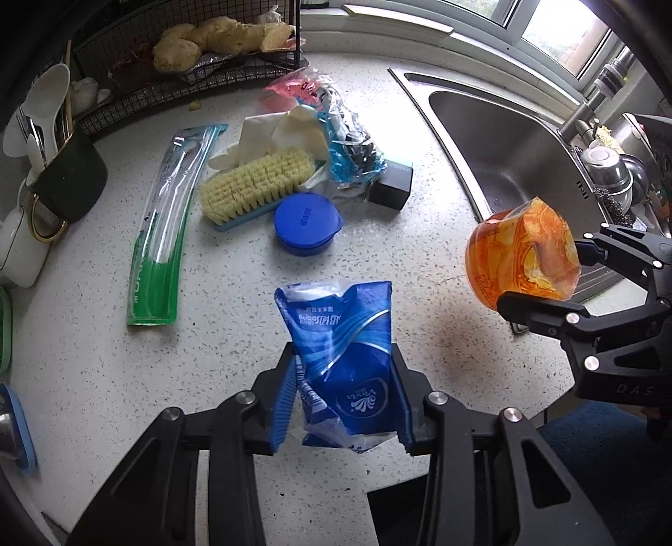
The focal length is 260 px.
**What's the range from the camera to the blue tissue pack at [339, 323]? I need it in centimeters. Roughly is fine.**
10 centimeters.

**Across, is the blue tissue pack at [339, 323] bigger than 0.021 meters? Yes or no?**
Yes.

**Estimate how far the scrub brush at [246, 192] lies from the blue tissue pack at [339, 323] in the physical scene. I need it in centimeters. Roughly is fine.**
12 centimeters.

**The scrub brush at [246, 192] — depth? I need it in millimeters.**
164 millimeters.

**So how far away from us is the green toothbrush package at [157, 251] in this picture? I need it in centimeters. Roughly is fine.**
16 centimeters.

